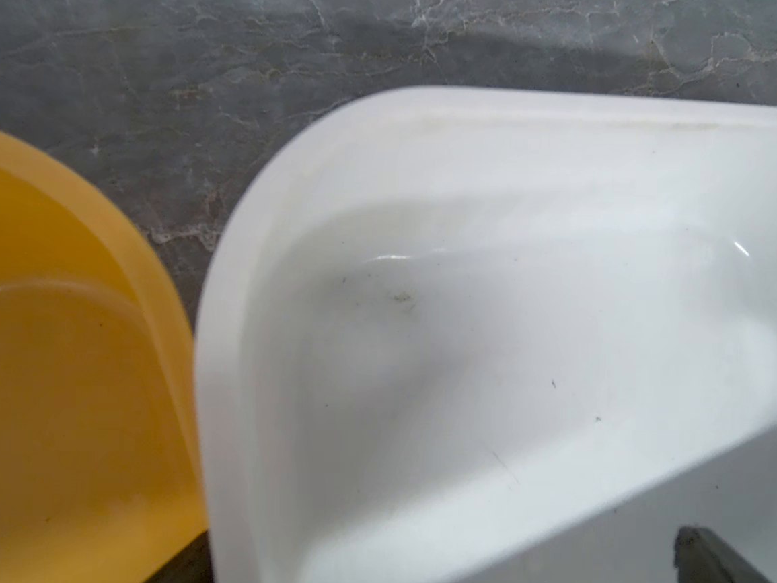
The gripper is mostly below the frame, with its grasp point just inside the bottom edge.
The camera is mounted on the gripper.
Which way must you shift to be aligned with the yellow bin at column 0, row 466: left or right? Answer: Left
how far forward must the claw go to be level with the yellow bin Answer: 1.0 in
